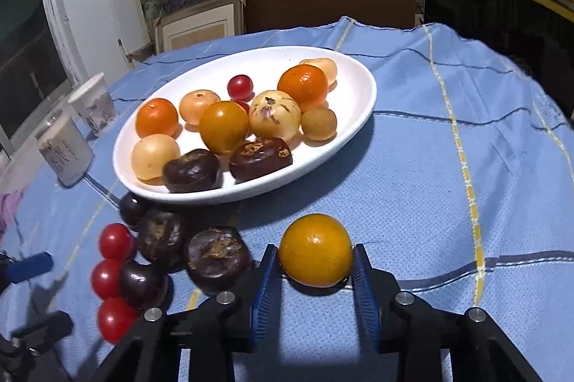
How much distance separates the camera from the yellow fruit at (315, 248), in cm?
10.7cm
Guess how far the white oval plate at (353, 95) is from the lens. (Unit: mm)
212mm
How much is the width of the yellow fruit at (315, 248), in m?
0.035m
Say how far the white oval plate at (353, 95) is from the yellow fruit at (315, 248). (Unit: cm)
15.6cm
